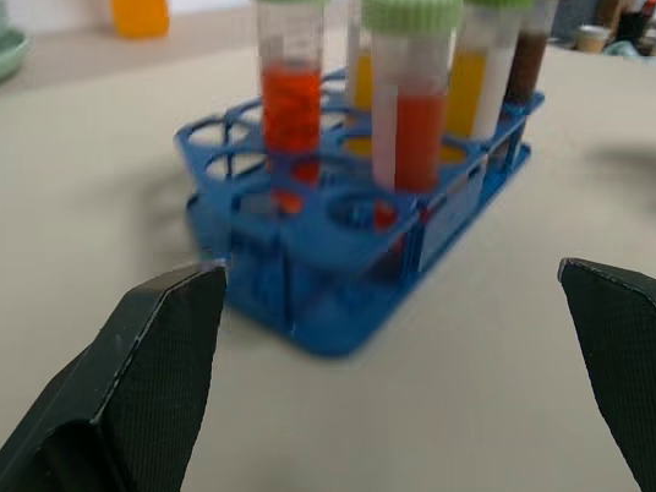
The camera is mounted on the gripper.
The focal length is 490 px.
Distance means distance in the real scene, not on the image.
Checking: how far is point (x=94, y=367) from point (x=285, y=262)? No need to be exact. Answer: ~11 centimetres
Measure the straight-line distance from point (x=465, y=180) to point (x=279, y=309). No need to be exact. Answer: ~10 centimetres
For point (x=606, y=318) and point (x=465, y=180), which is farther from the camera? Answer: point (x=465, y=180)
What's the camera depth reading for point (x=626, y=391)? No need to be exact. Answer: ~8 centimetres
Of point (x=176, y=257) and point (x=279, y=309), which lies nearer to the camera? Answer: point (x=279, y=309)
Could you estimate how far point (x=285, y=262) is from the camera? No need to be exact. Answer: ~17 centimetres
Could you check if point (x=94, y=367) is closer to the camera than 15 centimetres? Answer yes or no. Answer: yes
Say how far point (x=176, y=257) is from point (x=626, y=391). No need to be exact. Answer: ~19 centimetres
